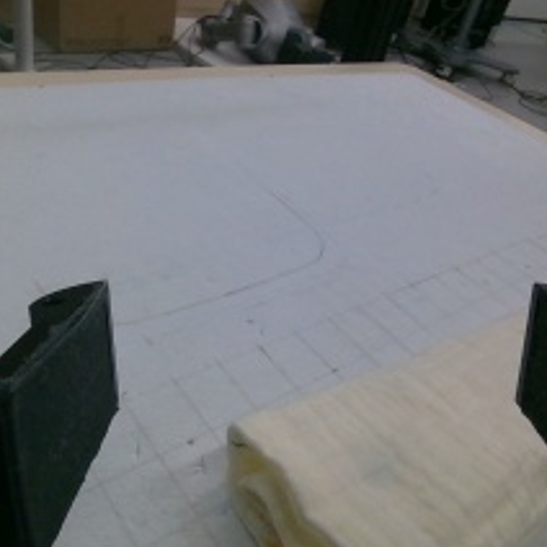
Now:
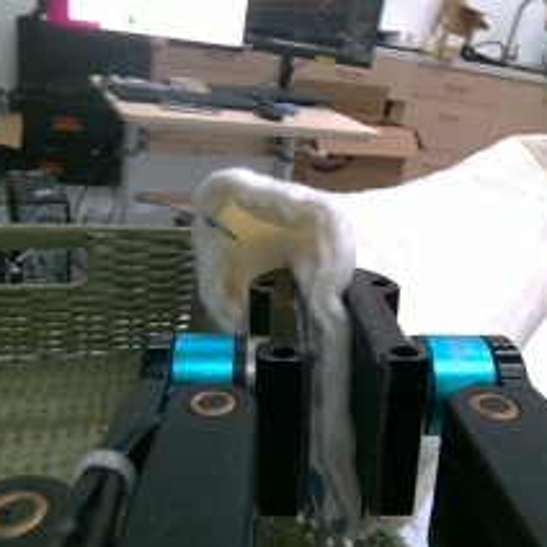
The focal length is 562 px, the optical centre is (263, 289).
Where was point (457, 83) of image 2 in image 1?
out of view
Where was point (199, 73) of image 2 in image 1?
out of view
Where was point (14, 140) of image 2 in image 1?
out of view
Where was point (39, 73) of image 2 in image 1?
out of view
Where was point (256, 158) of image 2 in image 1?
out of view
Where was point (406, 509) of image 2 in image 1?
on the gripper
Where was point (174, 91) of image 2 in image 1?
out of view
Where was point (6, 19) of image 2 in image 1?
out of view
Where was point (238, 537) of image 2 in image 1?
on the gripper
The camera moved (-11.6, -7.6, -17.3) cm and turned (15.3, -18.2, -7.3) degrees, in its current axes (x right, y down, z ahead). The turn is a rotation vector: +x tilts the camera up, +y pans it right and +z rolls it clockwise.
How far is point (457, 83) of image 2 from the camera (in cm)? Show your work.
Same point in image 1: out of view, so can't triangulate
Depth by eye ≈ 295.1 cm
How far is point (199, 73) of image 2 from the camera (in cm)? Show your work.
Same point in image 1: out of view, so can't triangulate
Depth by eye ≈ 247.0 cm
